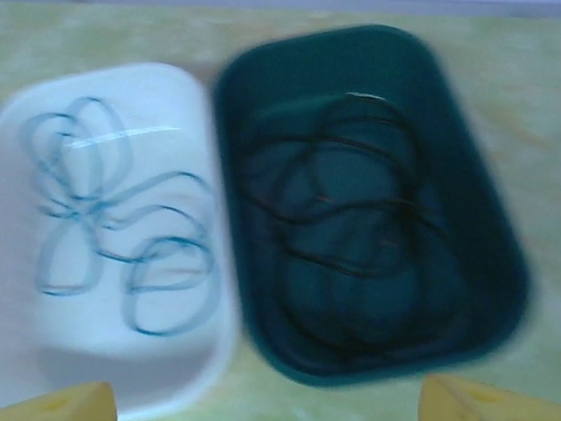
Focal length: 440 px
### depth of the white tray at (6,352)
It's about 26.3cm away.

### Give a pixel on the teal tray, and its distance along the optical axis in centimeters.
(262,335), 23.7cm

